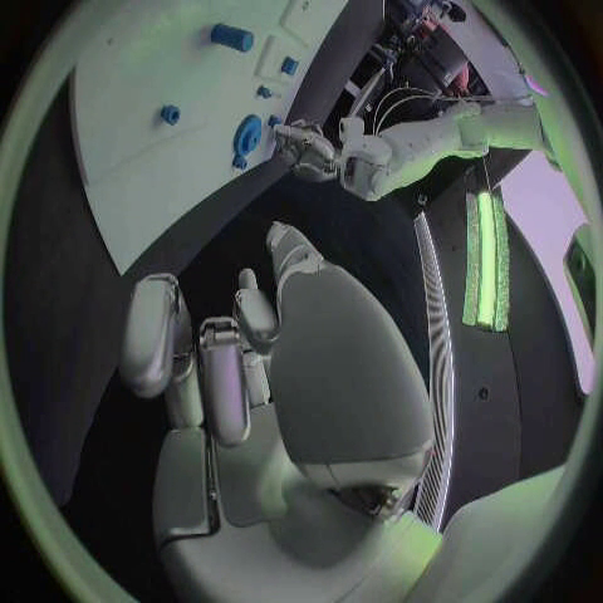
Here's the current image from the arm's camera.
Is the camera more than 13 ft away from pixel [412, 258]? (yes/no)

No

Is it the case that the task board at [163, 165] lies farther from the camera than pixel [436, 265]? (yes/no)

No

Depth estimate for pixel [413, 205], please.

8.4 ft

Find the distance between pixel [441, 288] and the camera.

4.7 ft

